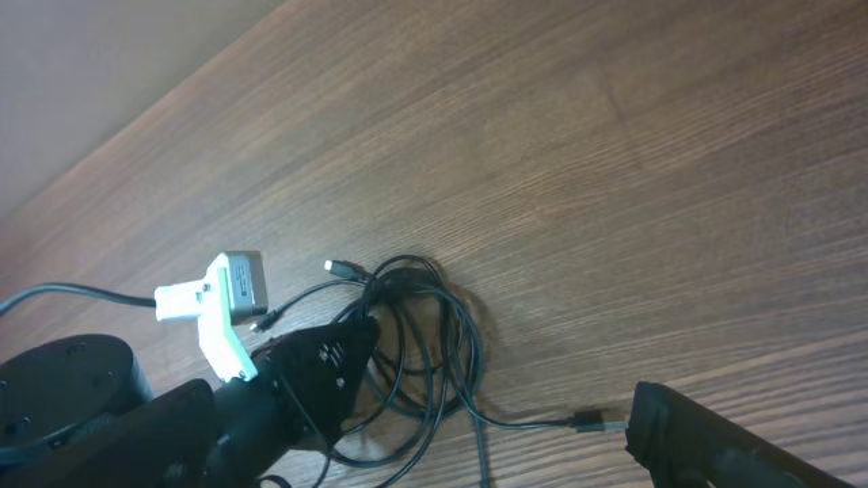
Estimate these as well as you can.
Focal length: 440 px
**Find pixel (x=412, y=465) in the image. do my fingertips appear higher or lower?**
Higher

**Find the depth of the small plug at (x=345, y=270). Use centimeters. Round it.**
37 centimeters

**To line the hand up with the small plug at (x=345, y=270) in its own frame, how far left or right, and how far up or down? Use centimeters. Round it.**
Left by 7 centimeters, down by 10 centimeters

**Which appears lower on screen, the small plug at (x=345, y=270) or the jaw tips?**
The jaw tips

